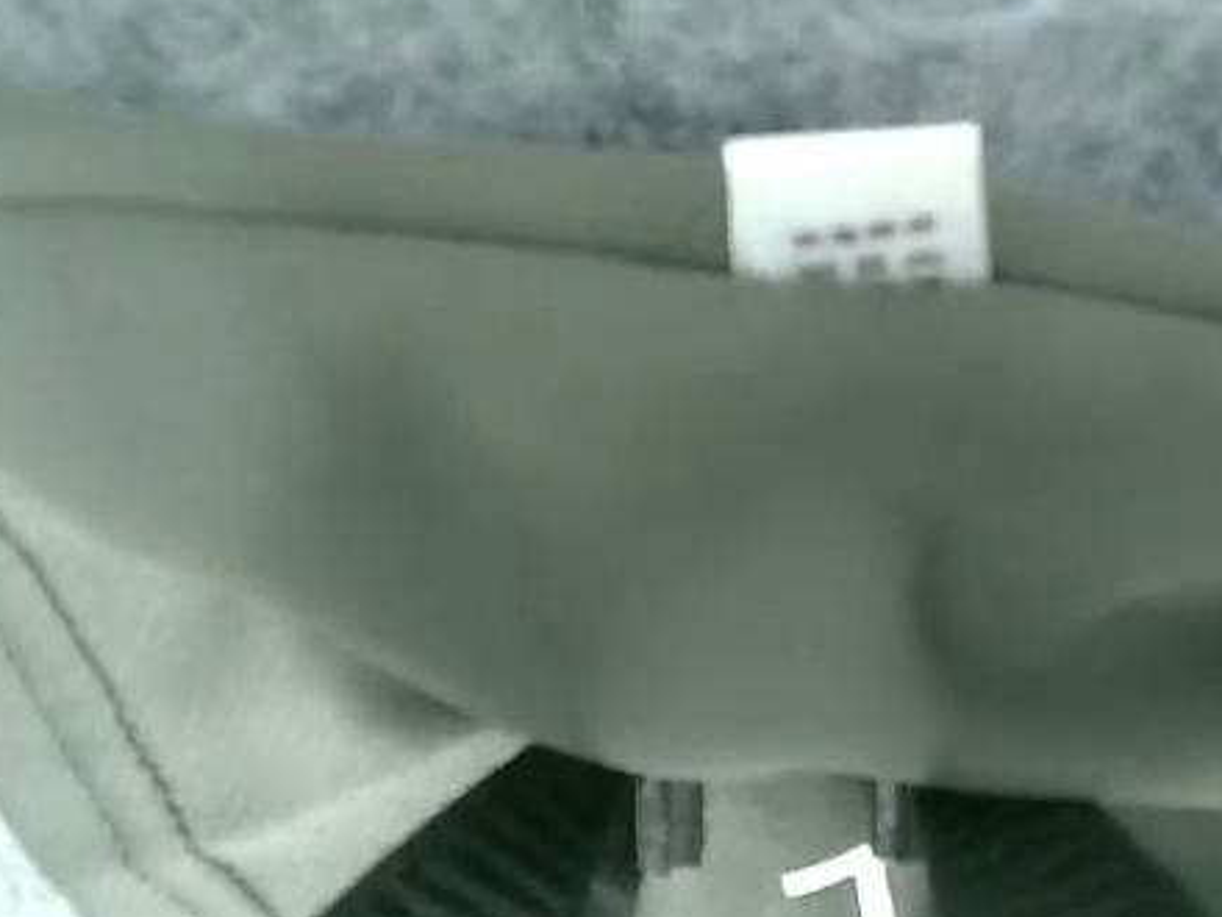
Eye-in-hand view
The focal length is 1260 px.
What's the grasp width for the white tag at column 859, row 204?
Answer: about 1.1 centimetres
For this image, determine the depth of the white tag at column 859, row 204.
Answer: about 8.9 centimetres
